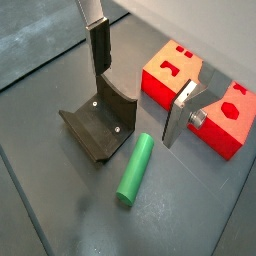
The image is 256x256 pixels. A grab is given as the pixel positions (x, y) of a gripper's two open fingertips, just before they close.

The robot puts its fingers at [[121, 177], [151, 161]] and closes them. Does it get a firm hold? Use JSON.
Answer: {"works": false, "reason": "finger_hits_object"}

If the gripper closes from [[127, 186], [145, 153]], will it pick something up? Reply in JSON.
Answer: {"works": false, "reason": "too_narrow"}

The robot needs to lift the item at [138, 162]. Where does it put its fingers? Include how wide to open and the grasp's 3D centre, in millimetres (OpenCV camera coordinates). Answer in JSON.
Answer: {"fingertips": [[123, 162], [149, 178]], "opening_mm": 53, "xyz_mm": [21, 60, 294]}

